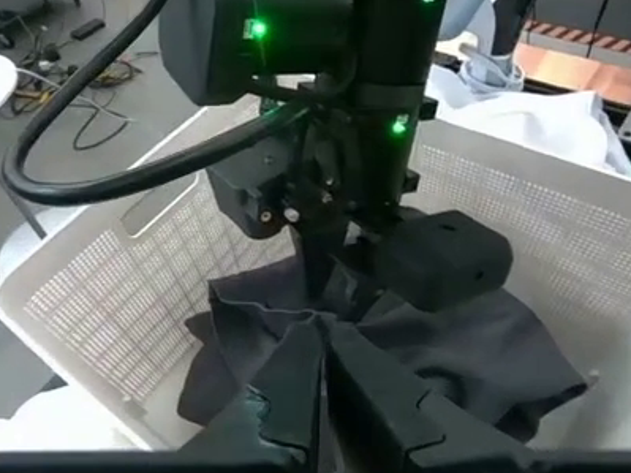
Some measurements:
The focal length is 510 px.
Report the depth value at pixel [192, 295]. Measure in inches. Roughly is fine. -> 19 inches
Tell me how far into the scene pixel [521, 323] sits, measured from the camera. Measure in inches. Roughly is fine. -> 14 inches
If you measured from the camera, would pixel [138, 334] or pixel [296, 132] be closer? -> pixel [296, 132]
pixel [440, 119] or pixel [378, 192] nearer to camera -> pixel [378, 192]
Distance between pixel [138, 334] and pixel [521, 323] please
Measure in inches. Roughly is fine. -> 12 inches
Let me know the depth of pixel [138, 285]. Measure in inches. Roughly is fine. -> 16 inches
